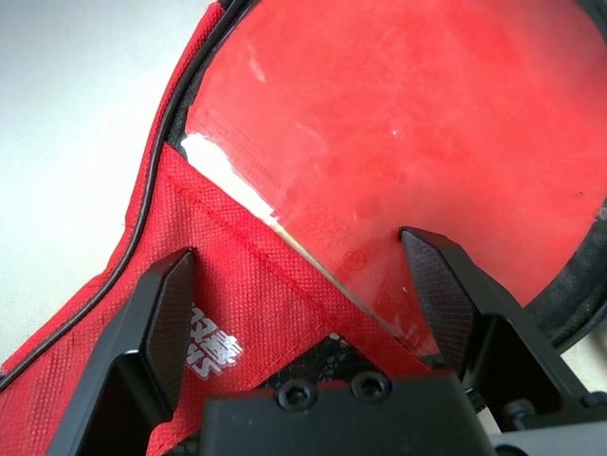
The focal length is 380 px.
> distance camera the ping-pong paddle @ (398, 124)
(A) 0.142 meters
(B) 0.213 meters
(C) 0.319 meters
(A)
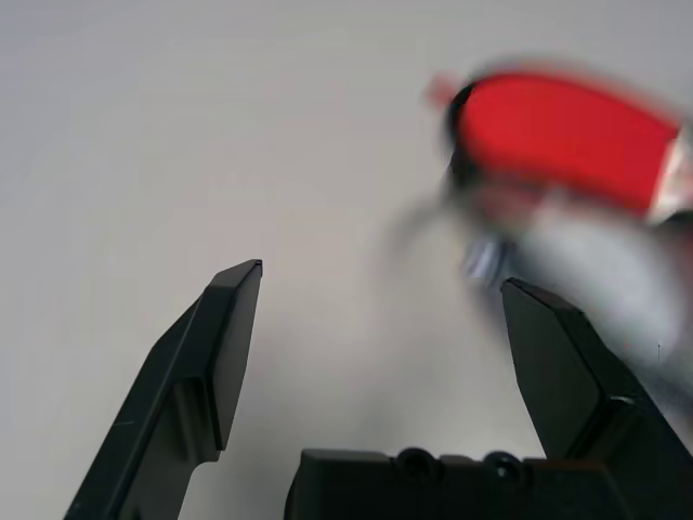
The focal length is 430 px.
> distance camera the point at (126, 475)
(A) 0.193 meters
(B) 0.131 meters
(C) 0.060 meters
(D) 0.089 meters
(C)
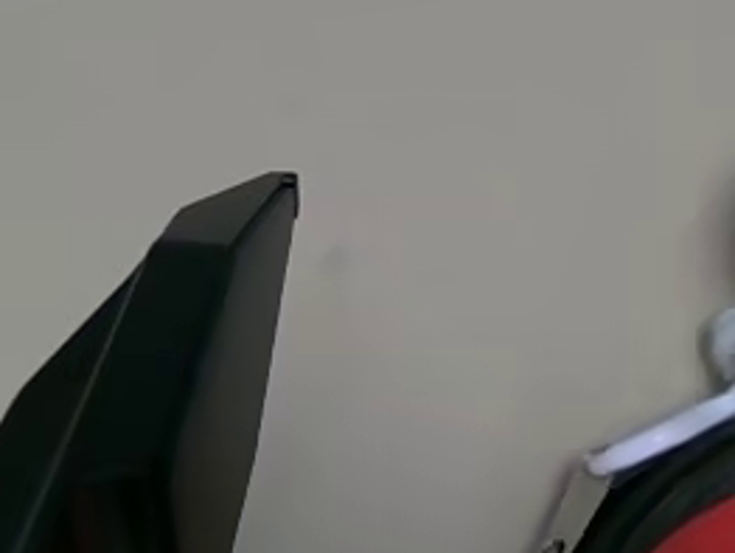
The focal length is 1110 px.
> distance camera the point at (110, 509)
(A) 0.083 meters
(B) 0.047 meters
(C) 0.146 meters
(A)
